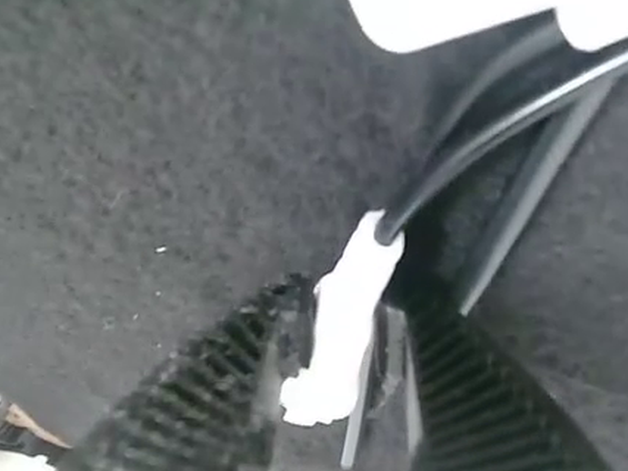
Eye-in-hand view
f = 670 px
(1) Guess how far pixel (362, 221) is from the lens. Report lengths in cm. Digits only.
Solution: 11.5
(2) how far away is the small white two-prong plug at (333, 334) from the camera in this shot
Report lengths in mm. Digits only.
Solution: 122
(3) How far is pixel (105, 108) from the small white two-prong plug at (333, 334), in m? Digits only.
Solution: 0.057
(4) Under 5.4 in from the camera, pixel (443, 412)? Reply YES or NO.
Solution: YES
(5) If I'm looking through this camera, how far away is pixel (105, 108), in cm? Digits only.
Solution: 11.9
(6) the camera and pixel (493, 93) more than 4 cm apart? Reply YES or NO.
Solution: YES
